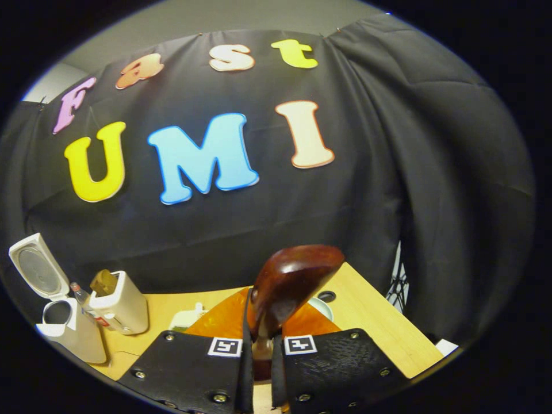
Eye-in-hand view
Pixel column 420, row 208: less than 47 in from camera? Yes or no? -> yes
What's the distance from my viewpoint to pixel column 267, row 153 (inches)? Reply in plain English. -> 24.6 in.
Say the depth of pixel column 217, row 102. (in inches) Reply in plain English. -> About 21.6 in from the camera.
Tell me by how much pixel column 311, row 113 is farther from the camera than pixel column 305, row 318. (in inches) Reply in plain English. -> 21.4 in farther.
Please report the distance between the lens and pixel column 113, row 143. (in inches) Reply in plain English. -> Approximately 17.0 in.
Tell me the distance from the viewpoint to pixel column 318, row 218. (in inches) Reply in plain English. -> Pixel column 318, row 218 sits about 26.3 in away.
